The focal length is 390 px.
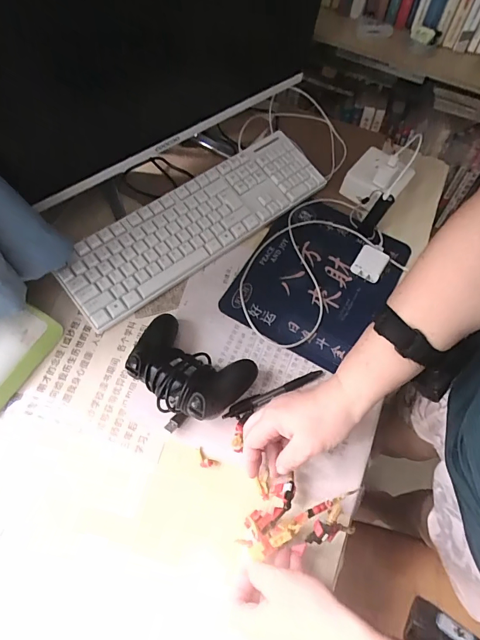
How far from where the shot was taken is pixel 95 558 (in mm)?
428

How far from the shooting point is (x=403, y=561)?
0.718 metres

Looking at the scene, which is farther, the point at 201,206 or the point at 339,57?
the point at 339,57

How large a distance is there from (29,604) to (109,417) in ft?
0.655

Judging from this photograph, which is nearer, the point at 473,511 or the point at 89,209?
the point at 473,511

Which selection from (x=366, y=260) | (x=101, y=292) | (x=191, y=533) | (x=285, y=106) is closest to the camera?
(x=191, y=533)

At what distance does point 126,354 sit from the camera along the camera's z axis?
51.4cm

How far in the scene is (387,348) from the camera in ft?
1.175

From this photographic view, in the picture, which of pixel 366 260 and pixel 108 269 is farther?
pixel 366 260

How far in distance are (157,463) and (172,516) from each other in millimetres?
62

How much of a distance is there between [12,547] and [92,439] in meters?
0.137

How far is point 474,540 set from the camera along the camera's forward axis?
469 mm

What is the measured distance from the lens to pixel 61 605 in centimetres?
40.7

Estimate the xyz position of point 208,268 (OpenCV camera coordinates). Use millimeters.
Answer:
(-47, -76, 572)

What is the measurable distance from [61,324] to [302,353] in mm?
326

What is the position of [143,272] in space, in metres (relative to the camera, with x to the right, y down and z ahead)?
(-0.132, -0.066, 0.533)

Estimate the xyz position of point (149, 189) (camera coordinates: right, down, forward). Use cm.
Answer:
(-14.4, -20.7, 61.8)

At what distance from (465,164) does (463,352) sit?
1.901 ft

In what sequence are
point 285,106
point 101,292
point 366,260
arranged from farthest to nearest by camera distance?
point 285,106, point 366,260, point 101,292

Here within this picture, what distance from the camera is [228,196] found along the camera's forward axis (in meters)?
0.590

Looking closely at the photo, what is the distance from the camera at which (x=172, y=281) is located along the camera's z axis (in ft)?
1.800

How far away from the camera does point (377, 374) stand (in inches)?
14.27

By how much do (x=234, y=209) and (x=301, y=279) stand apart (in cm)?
14.6
